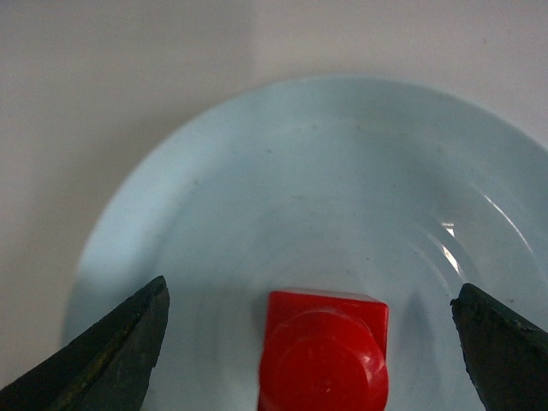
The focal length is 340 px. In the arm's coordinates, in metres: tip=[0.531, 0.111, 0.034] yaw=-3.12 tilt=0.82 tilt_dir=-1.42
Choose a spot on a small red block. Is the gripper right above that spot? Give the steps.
Small red block: pixel (324, 351)
Spot straight below the gripper: (313, 294)
Error right in the picture ≈ 0.005 m
Error up in the picture ≈ -0.015 m
Picture right, in the arm's axes = (cos(yaw), sin(yaw)) = (cos(-3.12), sin(-3.12)) = (-1.000, -0.022)
Picture up, in the arm's axes = (-sin(yaw), cos(yaw)) = (0.022, -1.000)
Move = error right * picture right + error up * picture up = 0.005 * (-1.000, -0.022) + (-0.015) * (0.022, -1.000) = (-0.005, 0.015) m
New position = tip + move = (0.531, 0.111) + (-0.005, 0.015) = (0.526, 0.126) m
Distance to move = sqrt((-0.005)^2 + 0.015^2) = 0.016 m
Lined up (within 0.02 m)? 0.016 < 0.02, so yes
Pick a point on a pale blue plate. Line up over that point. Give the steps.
Pale blue plate: pixel (300, 170)
Spot straight below the gripper: (313, 294)
Error right in the picture ≈ -0.005 m
Error up in the picture ≈ 0.047 m
Picture right, in the arm's axes = (cos(yaw), sin(yaw)) = (cos(-3.12), sin(-3.12)) = (-1.000, -0.022)
Picture up, in the arm's axes = (-sin(yaw), cos(yaw)) = (0.022, -1.000)
Move = error right * picture right + error up * picture up = -0.005 * (-1.000, -0.022) + 0.047 * (0.022, -1.000) = (0.006, -0.047) m
New position = tip + move = (0.531, 0.111) + (0.006, -0.047) = (0.537, 0.064) m
Distance to move = sqrt(0.006^2 + (-0.047)^2) = 0.047 m
Lined up before the move (within 0.02 m)? 0.047 >= 0.02, so no
